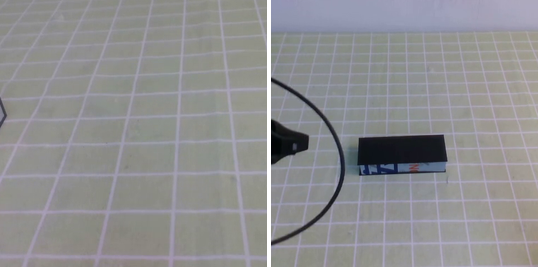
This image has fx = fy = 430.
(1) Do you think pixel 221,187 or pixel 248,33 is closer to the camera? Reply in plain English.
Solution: Pixel 221,187 is closer to the camera.
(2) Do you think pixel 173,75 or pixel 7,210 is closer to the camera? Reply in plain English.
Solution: Pixel 7,210 is closer to the camera.
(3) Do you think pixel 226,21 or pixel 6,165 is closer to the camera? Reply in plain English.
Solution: Pixel 6,165 is closer to the camera.
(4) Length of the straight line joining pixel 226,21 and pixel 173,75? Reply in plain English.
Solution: About 149 millimeters apart.
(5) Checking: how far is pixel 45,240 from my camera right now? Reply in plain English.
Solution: Pixel 45,240 sits about 308 millimeters away.
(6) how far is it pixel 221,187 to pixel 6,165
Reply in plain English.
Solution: 186 millimeters or so.
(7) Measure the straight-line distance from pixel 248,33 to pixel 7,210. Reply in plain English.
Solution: Around 360 millimeters, point to point.
